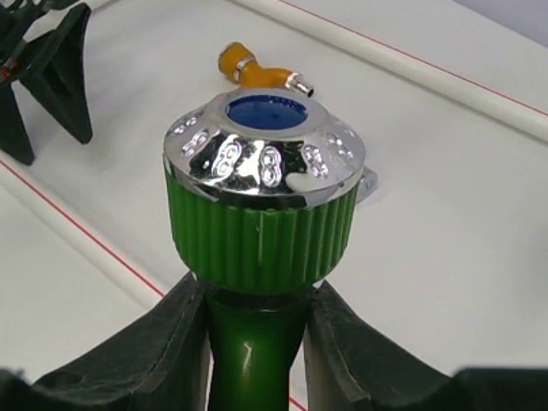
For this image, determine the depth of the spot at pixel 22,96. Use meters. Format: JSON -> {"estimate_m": 0.585}
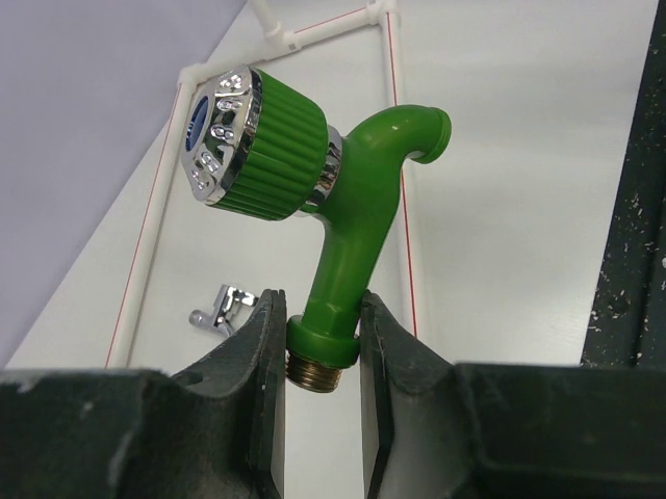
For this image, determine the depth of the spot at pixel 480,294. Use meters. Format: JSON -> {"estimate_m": 0.399}
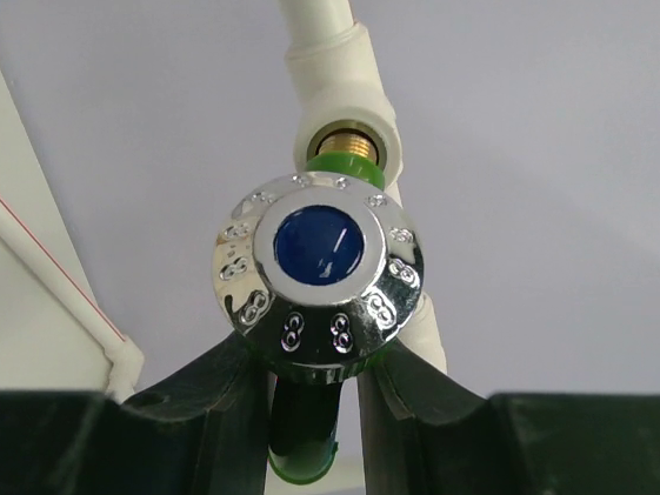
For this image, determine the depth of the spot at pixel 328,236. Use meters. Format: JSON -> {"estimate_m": 0.089}
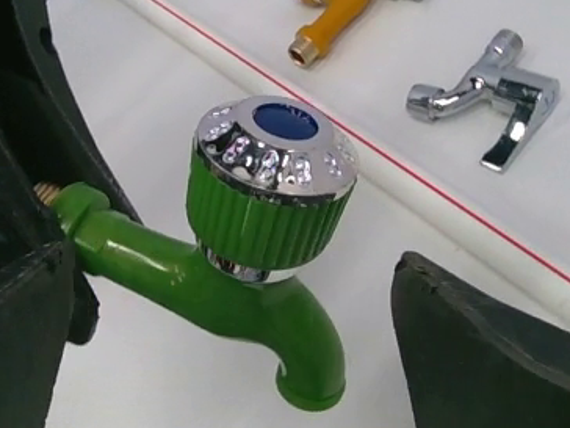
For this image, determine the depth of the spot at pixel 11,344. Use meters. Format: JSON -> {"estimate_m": 0.111}
